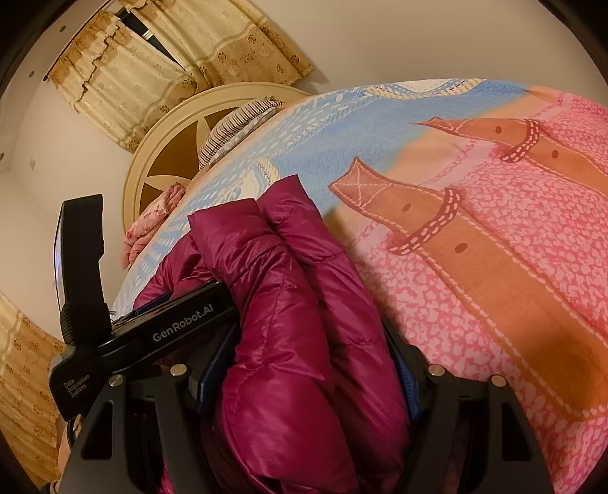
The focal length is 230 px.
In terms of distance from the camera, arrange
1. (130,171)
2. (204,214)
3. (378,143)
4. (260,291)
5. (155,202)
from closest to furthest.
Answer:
(260,291) < (204,214) < (378,143) < (155,202) < (130,171)

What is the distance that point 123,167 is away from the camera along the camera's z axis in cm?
132.4

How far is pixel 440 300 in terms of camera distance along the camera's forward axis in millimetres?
104

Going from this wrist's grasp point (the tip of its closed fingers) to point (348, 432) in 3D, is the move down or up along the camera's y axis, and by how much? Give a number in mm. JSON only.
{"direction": "down", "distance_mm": 29}

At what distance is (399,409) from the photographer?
0.222ft

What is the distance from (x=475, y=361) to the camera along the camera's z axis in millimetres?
75

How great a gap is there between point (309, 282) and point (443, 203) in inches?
4.24

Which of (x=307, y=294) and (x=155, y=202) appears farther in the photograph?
(x=155, y=202)

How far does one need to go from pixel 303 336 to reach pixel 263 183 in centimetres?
36.2

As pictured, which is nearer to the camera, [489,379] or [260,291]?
[489,379]

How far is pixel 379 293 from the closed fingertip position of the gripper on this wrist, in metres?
0.046

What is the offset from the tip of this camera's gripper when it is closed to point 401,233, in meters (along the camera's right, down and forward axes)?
(0.063, -0.055, 0.017)

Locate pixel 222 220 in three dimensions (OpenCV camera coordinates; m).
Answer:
(-0.051, -0.025, 0.137)

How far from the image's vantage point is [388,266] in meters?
0.138

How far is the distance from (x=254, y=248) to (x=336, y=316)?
54 millimetres

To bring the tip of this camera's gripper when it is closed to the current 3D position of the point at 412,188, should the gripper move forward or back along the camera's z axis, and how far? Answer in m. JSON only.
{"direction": "forward", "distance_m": 0.036}

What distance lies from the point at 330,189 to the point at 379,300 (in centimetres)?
15.1

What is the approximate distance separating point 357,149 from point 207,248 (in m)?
0.232

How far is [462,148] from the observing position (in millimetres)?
149

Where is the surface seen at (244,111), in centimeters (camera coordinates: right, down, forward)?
(-37.6, -91.6, 117.7)

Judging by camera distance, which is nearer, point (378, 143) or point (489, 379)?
point (489, 379)

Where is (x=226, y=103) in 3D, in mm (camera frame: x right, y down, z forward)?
(-549, -1098, 1282)

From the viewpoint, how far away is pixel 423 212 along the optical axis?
14.5 centimetres

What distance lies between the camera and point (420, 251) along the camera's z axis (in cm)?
12.9

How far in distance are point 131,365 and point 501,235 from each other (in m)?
0.205

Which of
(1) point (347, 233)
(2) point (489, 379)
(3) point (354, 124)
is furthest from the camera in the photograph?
(3) point (354, 124)

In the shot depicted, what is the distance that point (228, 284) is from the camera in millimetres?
120
